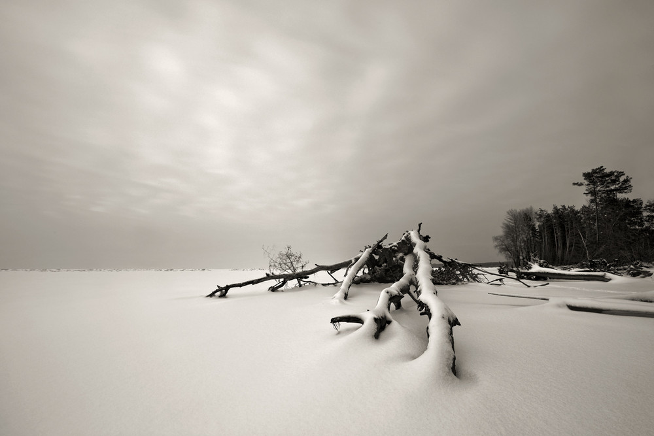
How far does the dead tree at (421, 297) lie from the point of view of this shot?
Relative to the camera, the dead tree at (421, 297) sits at a depth of 10.8 ft.
